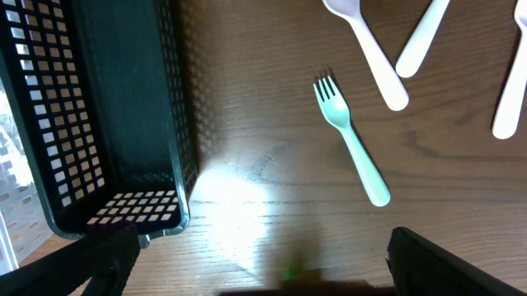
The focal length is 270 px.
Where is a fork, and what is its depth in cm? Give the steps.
Position in the image: (333, 106)
Opposite edges: (320, 80), (383, 205)
Size in pixels = √((383 − 320)² + (205 − 80)²) = 140 px
Physical size ≈ 15.7 cm
Distance = focal length × physical size ÷ size in pixels = 270 × 15.7 ÷ 140 = 30.3 cm
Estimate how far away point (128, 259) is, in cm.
9.1
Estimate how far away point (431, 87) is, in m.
0.270
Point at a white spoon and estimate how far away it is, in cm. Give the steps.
Position in the image: (417, 45)
Opposite edges: (413, 32), (431, 41)
Size in pixels = √((431 − 413)² + (41 − 32)²) = 20 px
Physical size ≈ 1.9 cm
Distance = focal length × physical size ÷ size in pixels = 270 × 1.9 ÷ 20 = 25.6 cm
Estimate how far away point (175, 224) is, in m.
0.227
